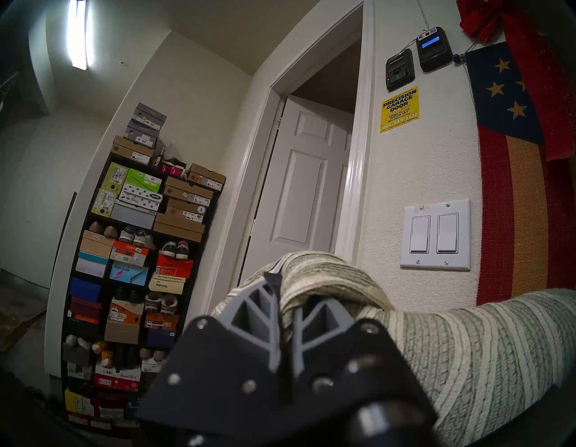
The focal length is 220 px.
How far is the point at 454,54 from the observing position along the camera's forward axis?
15.31 inches

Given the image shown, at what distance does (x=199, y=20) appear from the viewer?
1559 millimetres

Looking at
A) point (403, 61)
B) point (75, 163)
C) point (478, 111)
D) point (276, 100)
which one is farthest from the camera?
point (75, 163)

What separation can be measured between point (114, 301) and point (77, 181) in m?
3.073

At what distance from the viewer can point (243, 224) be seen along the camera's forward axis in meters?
1.241

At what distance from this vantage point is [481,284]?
254 millimetres

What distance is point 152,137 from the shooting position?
1.311 meters

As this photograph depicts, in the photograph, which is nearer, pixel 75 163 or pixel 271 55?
pixel 271 55

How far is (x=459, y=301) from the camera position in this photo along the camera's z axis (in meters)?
0.286

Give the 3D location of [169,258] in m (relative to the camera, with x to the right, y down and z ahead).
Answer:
(-0.709, 0.222, 1.278)

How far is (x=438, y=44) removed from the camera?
403 millimetres

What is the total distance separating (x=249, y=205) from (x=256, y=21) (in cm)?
155.2

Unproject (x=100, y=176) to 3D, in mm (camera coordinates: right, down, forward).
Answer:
(-1092, -269, 1135)

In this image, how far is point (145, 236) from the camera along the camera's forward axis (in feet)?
4.044

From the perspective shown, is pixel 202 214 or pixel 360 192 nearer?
pixel 360 192

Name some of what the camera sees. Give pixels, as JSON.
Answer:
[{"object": "hat", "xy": [467, 344]}]

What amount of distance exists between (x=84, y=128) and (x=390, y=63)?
448.8cm

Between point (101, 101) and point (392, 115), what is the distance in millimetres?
4171
